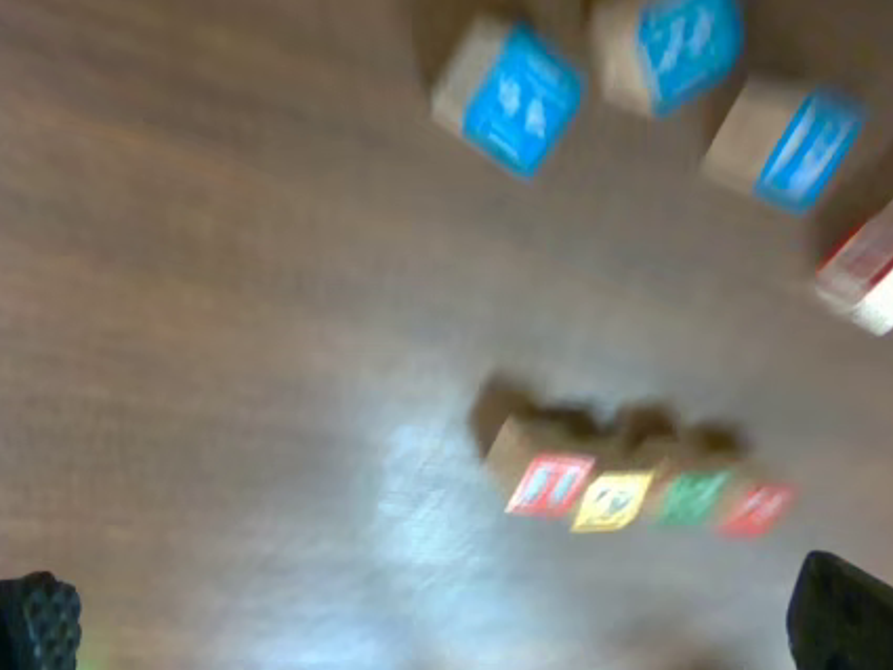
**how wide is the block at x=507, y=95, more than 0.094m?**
no

